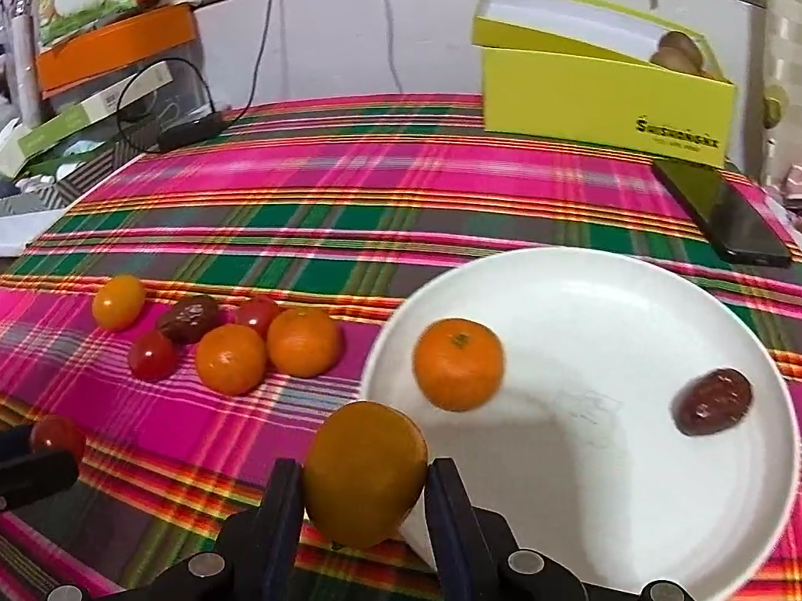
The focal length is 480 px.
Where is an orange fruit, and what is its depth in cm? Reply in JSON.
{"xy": [460, 358], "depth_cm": 18.8}
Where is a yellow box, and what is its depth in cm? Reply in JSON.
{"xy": [567, 71], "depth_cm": 37.3}
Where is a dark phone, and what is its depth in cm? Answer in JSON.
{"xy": [735, 229], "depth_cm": 27.0}
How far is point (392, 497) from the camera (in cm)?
11.1
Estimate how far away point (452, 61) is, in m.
0.630
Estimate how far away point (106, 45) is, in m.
0.559
